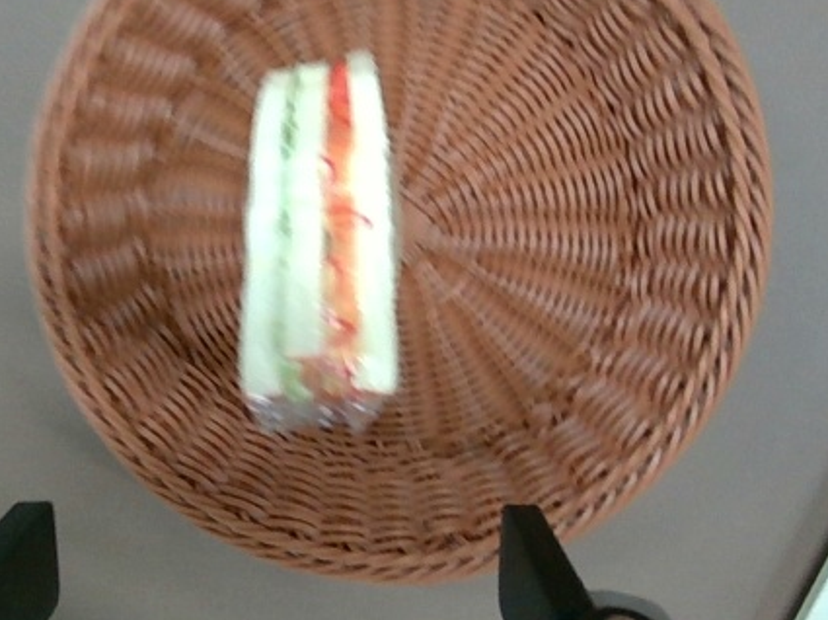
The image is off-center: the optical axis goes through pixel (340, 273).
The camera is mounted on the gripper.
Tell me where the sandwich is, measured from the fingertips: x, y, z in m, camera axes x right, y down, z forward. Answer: 0.006, -0.063, 0.086
